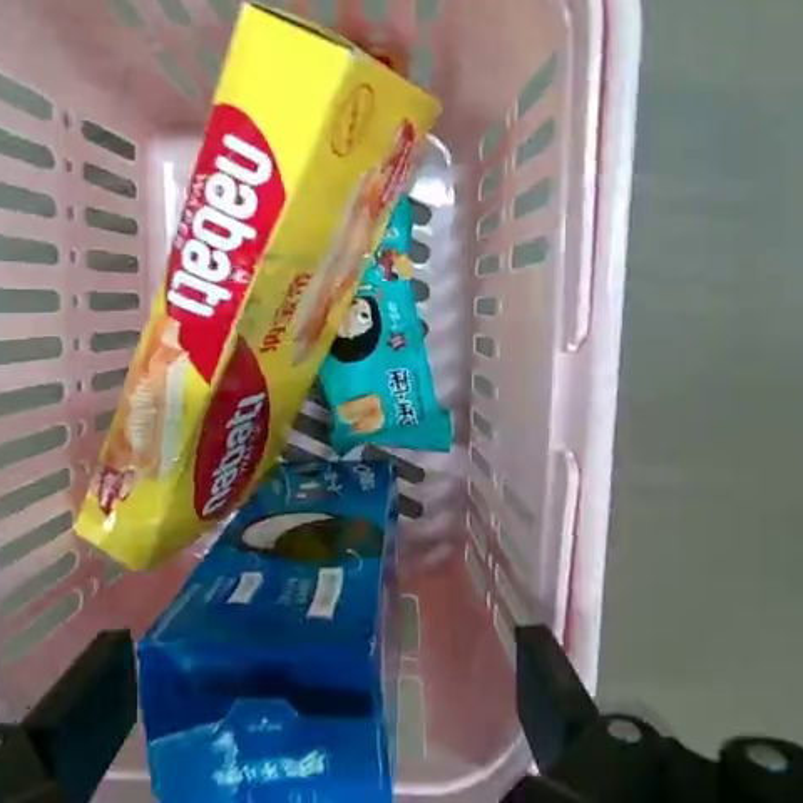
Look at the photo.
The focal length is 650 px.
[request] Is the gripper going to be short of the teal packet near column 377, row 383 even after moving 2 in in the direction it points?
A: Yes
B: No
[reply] A
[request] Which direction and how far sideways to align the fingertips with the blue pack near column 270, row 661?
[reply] 0.6 in left
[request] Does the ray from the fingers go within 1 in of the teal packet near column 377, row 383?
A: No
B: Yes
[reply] A
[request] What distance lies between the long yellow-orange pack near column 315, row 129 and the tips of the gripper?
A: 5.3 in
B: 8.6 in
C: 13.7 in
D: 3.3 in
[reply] A
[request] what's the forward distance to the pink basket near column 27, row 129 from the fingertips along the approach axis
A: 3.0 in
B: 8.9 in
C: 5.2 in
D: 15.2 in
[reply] A
